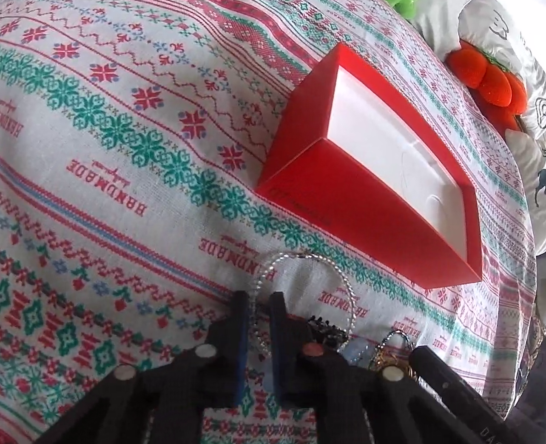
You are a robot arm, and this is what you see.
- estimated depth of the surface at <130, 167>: 9.9 centimetres
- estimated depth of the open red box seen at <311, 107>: 11.5 centimetres
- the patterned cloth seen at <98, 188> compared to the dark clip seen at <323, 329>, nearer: the patterned cloth
